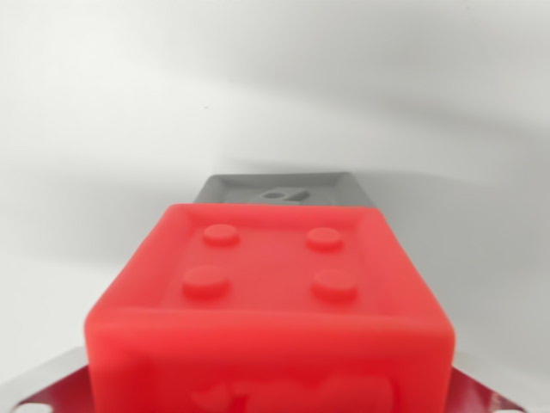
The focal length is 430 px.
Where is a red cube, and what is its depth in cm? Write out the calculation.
Location: (245, 309)
Edge pixels: (94, 308), (440, 308)
Size in pixels = 440 - 94 = 346 px
True size: about 5.7 cm
Distance = focal length * true size / size in pixels = 430 * 5.7 / 346 = 7.1 cm
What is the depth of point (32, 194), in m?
0.168
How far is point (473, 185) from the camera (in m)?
0.165
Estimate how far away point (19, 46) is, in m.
0.153
